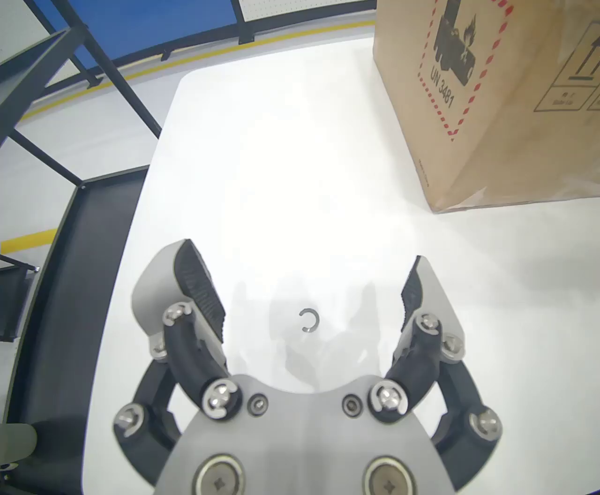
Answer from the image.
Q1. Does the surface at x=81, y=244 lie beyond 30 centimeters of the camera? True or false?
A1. true

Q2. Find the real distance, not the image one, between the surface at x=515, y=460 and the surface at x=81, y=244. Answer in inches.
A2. It's about 35.2 inches.

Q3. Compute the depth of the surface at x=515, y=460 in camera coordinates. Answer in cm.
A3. Roughly 13.0 centimeters.

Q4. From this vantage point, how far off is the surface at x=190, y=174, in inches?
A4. That's 11.1 inches.

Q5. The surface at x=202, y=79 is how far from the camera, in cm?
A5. I'd estimate 37.1 centimeters.

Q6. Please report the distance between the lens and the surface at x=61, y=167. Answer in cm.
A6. 59.6 centimeters from the camera.

